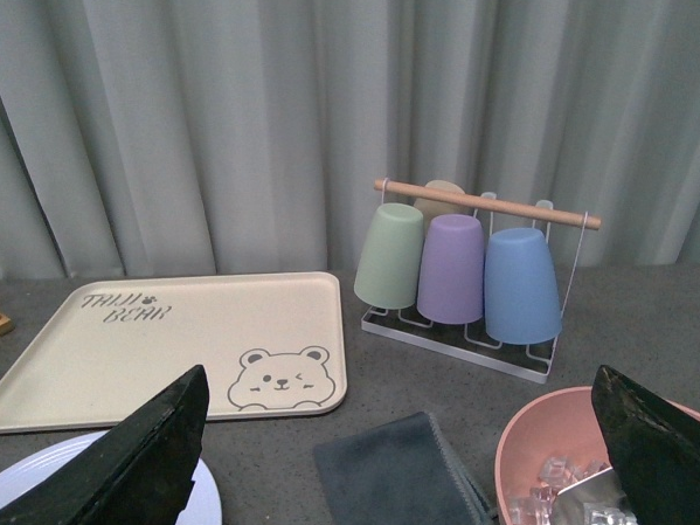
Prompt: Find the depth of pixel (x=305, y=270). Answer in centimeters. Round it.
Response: Approximately 73 centimeters.

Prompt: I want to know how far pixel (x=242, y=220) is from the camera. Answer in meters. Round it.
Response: It's about 0.69 meters away.

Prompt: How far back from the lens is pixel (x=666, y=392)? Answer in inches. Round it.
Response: Somewhere near 19 inches.

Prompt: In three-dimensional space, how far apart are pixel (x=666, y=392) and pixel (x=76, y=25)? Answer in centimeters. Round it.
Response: roughly 80 centimeters

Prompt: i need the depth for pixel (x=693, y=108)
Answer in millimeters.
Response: The depth is 628 millimeters.

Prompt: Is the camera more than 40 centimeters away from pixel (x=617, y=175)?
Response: Yes

